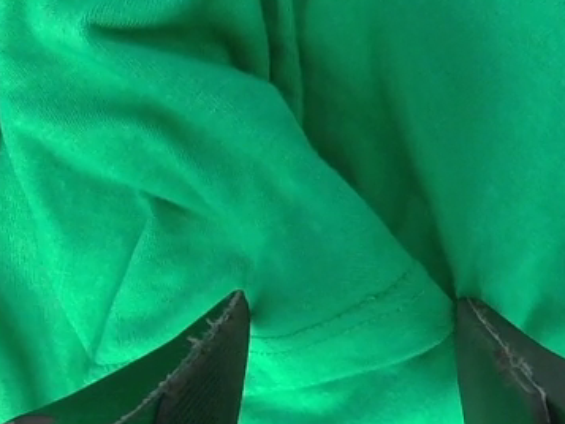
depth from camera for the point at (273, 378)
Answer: approximately 0.168 meters
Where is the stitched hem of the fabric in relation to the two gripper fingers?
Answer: The stitched hem lies between the two gripper fingers.
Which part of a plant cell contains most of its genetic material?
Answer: The nucleus
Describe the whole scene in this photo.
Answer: A bright green piece of fabric fills almost the entire view, lying in loose folds with a stitched hem visible near the bottom. Two dark gripper fingers with worn, frayed-looking edges reach in from the lower corners.
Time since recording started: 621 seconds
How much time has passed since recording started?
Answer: 621 seconds
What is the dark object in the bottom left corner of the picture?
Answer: A gripper finger
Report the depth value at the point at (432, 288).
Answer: approximately 0.147 meters
